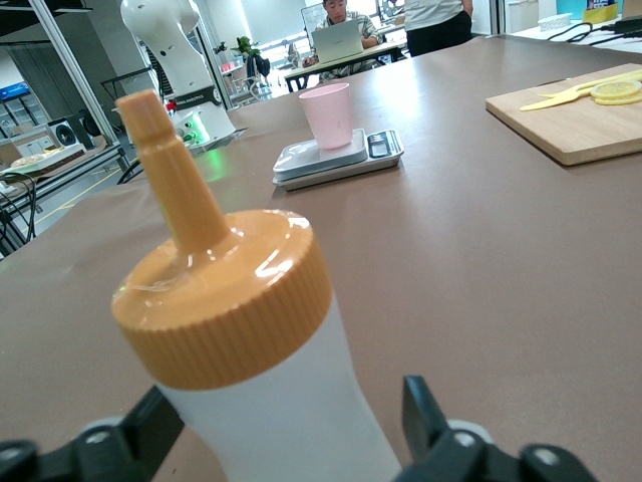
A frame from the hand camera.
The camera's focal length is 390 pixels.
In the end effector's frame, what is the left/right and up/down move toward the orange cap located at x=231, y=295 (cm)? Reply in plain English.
Centering the claw on the orange cap located at x=231, y=295 means moving it 1 centimetre to the left and 6 centimetres up.
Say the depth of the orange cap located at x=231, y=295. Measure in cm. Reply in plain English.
The depth of the orange cap located at x=231, y=295 is 7 centimetres.
